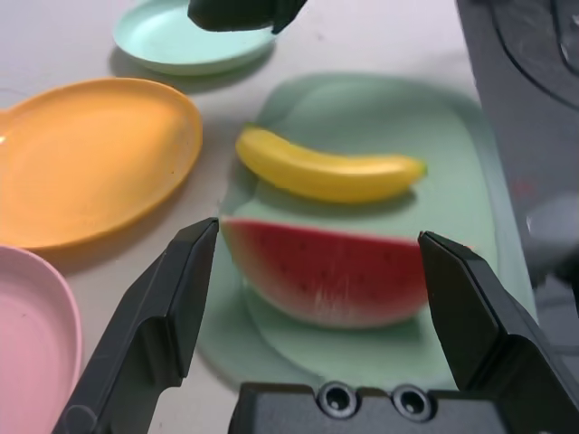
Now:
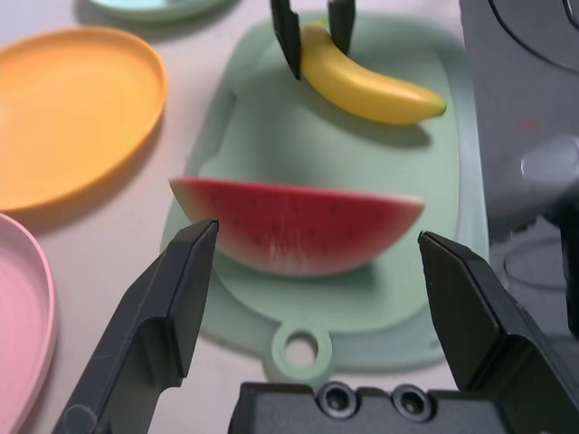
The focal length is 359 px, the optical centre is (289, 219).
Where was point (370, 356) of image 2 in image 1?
hidden
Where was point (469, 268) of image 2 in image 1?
on the gripper
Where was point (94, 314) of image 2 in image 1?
hidden
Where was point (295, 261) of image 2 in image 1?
[340, 310]
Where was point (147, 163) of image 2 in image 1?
[180, 205]
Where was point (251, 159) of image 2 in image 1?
[285, 205]
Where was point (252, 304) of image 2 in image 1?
[292, 356]
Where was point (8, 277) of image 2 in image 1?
[31, 317]
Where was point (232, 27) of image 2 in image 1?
[263, 82]
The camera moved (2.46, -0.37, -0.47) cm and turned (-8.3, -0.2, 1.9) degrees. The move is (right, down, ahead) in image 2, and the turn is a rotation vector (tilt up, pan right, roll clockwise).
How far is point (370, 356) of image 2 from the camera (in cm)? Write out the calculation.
Match in image 1: hidden, so can't triangulate
Estimated depth ~ 18.6 cm
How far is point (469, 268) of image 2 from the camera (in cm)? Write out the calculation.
Match in image 1: it moves with the camera, so can't triangulate
Estimated depth ~ 9.5 cm
